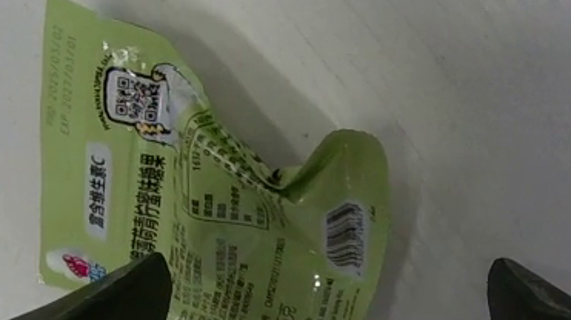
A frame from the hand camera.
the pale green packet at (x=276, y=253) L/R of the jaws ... Left
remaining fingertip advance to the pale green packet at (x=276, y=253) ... 0.7cm
